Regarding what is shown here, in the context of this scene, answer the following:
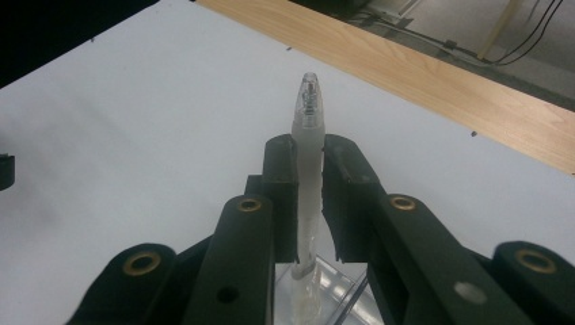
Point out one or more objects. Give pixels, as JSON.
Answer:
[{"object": "clear pen", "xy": [308, 145]}, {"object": "clear plastic holder", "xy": [326, 287]}]

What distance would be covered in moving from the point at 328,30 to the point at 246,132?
0.198 metres

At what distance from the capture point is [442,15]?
1.506 metres

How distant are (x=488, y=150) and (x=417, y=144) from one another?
2.26 inches

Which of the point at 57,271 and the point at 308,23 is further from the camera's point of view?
the point at 308,23

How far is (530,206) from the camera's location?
213 mm

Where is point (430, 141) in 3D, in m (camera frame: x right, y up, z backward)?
(0.121, 0.017, -0.248)

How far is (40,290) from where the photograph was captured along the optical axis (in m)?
0.194

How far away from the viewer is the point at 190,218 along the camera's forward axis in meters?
0.218

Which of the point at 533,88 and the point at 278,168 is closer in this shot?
the point at 278,168

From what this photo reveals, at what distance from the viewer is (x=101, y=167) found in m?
0.247

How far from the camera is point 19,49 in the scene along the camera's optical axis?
460mm

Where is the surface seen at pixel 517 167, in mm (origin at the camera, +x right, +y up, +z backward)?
(183, -4, -232)

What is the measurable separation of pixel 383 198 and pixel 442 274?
0.087ft

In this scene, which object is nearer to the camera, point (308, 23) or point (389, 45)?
point (389, 45)

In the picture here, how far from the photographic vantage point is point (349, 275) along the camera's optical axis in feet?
0.632

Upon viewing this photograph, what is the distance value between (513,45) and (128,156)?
1695 millimetres

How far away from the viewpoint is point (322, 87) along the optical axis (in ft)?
0.941
